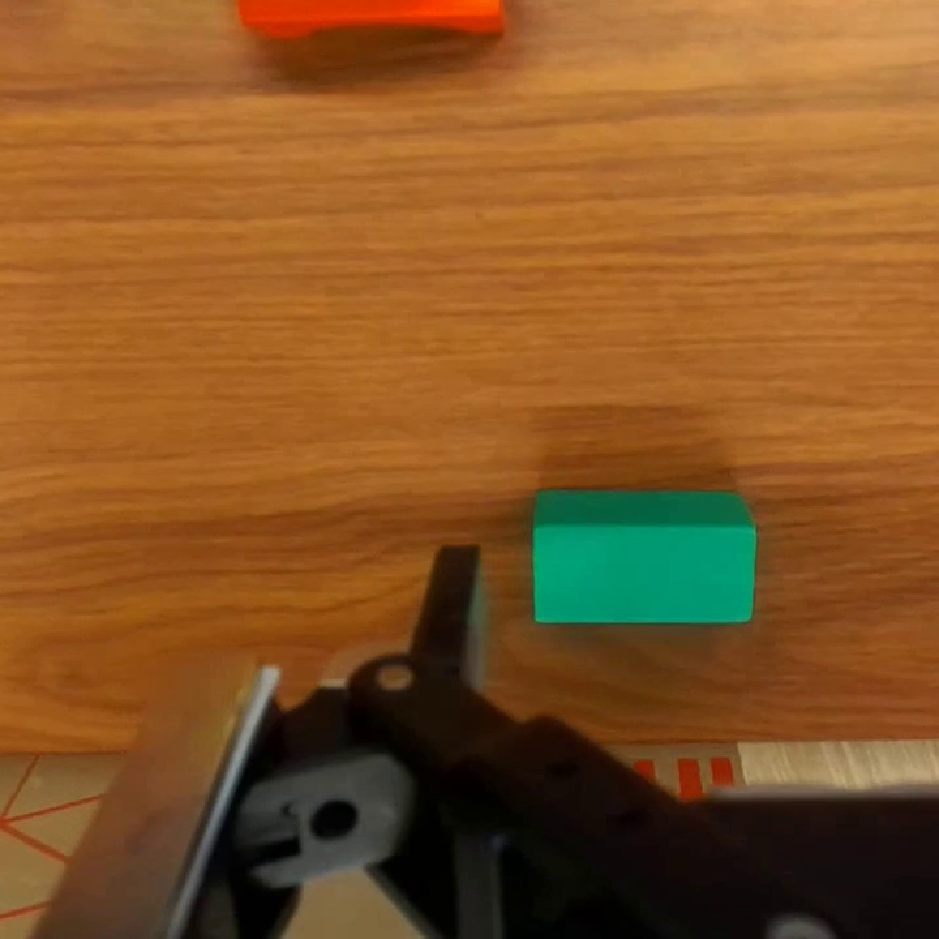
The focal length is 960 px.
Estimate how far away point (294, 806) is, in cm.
11.1
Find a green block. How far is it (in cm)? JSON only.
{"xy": [640, 552], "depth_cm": 26.5}
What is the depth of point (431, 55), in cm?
25.0
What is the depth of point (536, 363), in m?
0.28
